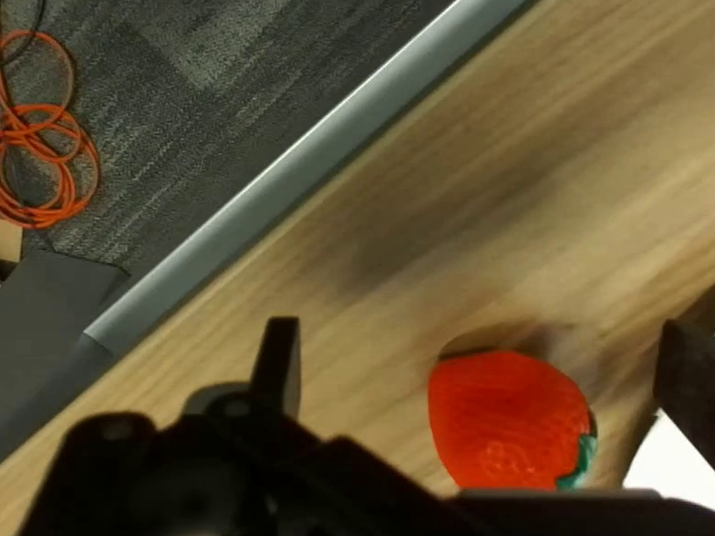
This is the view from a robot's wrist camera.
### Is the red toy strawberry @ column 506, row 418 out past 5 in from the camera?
Yes.

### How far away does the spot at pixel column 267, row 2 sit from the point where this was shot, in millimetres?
It's 1132 mm away.

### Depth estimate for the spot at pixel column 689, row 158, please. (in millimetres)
About 185 mm from the camera.

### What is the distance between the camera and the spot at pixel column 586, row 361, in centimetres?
I'd say 21.5 cm.

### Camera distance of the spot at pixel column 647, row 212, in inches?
Around 7.6 in.

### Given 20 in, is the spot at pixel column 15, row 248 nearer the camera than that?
No.

